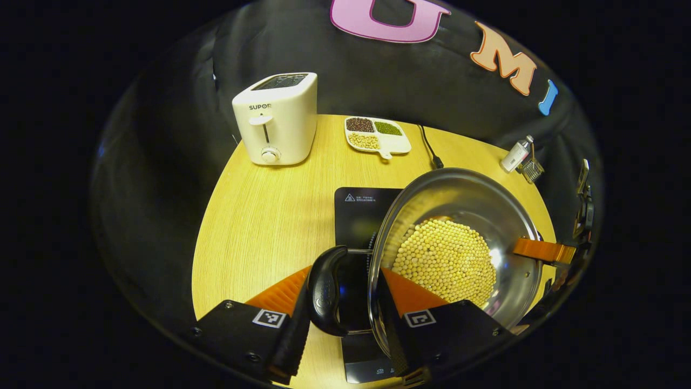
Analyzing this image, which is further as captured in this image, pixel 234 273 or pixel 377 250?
pixel 234 273

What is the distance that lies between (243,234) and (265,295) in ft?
0.566

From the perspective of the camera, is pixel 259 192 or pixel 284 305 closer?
pixel 284 305

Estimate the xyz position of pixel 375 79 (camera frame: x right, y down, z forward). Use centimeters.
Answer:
(8.1, -37.3, 36.4)

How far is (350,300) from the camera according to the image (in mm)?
158

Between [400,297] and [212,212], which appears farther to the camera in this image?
[212,212]

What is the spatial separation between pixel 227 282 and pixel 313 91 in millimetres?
400

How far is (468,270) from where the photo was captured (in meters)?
0.168

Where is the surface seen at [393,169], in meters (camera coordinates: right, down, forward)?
(0.098, -0.066, 0.343)

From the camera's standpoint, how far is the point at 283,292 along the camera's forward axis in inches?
3.75

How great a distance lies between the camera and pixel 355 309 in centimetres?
15.1

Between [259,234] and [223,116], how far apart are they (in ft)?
1.569

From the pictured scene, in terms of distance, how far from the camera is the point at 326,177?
1.021ft

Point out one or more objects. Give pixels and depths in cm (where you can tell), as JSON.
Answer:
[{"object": "flat black induction cooktop", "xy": [359, 216], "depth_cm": 21.6}, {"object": "white two-slot toaster", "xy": [276, 120], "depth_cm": 22.3}, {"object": "small white bottle", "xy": [515, 154]}]

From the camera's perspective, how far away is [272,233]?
0.765 feet

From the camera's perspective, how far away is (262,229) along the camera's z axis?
23.4 centimetres

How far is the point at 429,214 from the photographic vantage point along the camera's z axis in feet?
0.670

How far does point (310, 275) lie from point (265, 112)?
0.248m
